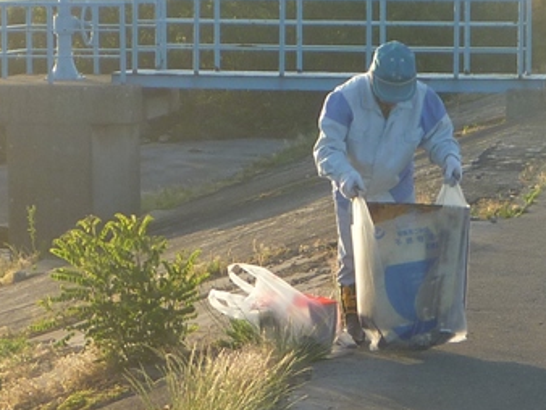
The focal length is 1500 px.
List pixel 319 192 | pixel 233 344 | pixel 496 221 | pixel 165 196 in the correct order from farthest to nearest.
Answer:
pixel 165 196
pixel 319 192
pixel 496 221
pixel 233 344

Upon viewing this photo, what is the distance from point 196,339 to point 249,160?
22.1 metres

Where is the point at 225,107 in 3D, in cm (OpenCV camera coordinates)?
(-112, -231, 3546)

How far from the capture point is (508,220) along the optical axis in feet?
39.1

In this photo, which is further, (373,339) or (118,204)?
(118,204)

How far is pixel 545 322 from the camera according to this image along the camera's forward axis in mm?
8195

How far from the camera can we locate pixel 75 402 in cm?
776

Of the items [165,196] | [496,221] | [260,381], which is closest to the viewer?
[260,381]

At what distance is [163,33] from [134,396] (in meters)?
16.6

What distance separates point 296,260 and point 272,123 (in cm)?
2360

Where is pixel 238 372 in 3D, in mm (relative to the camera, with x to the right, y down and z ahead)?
(-150, 728, 6535)

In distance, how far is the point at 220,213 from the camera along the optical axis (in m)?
21.1

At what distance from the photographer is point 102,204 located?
854 inches

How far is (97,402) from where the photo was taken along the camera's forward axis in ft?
25.0

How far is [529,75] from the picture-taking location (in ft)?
73.6

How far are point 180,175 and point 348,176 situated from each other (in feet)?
74.8

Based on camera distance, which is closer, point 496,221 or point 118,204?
point 496,221

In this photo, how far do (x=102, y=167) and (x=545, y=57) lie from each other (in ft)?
61.6

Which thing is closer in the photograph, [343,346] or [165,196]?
[343,346]

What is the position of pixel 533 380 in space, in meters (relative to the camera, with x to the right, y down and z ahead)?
(1.22, 0.82, 6.95)

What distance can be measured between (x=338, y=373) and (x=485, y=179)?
8.09 metres

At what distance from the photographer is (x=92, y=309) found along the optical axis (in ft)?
26.7

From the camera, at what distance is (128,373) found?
319 inches
